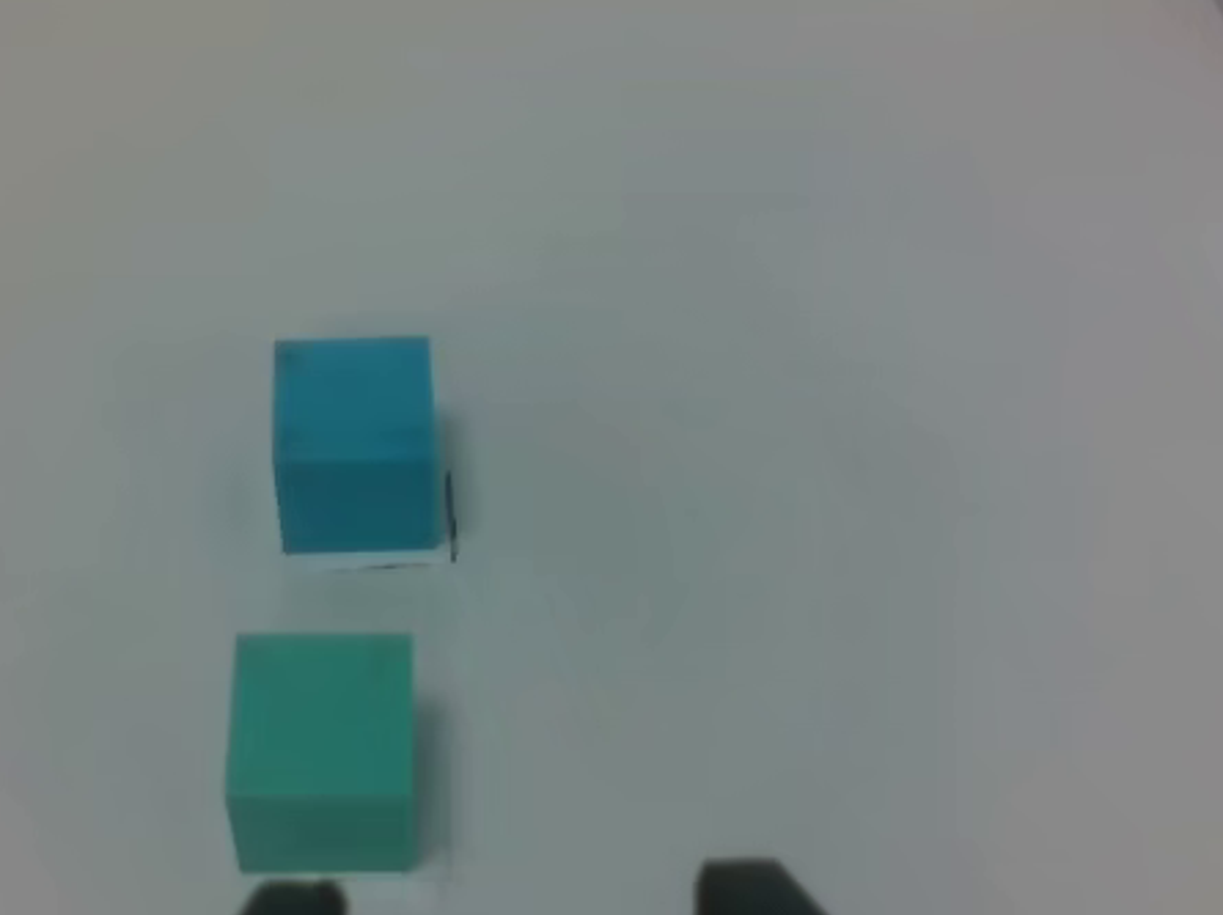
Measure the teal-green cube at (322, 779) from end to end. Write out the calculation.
True size ≈ 5.4 cm
Edges: (322, 636), (322, 872)
Apparent size = 872 − 636 = 236 px
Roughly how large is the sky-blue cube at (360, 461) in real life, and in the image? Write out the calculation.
True size ≈ 5.6 cm
Edges: (357, 340), (363, 557)
Apparent size = √((363 − 357)² + (557 − 340)²) = 217 px
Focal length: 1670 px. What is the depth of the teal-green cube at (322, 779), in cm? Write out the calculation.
Depth = focal length × true size ÷ apparent size = 1670 × 5.4 ÷ 236 = 38.2 cm
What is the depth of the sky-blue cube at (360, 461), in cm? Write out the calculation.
Depth = focal length × true size ÷ apparent size = 1670 × 5.6 ÷ 217 = 43.1 cm
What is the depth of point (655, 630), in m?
0.428
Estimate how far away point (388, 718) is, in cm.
36.7
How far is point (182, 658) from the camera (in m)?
0.419
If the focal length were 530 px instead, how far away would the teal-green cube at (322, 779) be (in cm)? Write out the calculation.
Depth = focal length × true size ÷ apparent size = 530 × 5.4 ÷ 236 = 12.1 cm
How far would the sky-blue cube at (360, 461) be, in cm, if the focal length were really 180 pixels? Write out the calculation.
Depth = focal length × true size ÷ apparent size = 180 × 5.6 ÷ 217 = 4.6 cm
